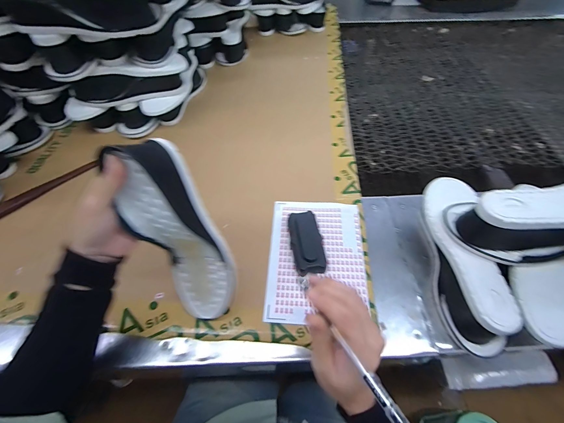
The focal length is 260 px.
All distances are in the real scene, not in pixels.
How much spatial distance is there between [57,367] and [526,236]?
58.0 centimetres

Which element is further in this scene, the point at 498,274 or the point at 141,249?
the point at 141,249

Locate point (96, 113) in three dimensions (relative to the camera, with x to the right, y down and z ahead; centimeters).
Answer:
(-40.9, -21.7, 57.4)

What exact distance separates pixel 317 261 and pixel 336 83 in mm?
551

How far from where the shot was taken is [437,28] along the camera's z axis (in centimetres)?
93.7

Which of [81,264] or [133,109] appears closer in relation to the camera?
[81,264]

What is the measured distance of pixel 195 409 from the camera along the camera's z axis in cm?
44.1

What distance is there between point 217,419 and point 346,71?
885 millimetres

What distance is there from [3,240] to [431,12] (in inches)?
55.29

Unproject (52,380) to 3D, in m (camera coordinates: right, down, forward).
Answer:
(-0.244, 0.180, 0.276)

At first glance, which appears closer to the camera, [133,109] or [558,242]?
[558,242]

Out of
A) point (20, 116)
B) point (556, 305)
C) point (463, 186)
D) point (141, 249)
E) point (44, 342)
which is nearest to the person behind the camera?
point (44, 342)

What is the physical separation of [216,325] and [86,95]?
1.836 ft

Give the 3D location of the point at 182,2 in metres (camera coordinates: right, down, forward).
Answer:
(-0.212, -0.447, 0.555)

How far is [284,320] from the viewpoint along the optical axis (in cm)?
36.2

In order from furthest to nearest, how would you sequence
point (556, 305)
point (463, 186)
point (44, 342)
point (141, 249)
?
point (141, 249), point (463, 186), point (556, 305), point (44, 342)

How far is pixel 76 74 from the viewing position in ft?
1.660

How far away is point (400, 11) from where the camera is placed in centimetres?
104.7

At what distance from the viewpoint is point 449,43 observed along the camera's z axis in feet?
2.917

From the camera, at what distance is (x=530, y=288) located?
333mm

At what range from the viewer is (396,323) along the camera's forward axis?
0.375 metres

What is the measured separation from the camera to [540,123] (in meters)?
0.646

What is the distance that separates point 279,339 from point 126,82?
1.941ft
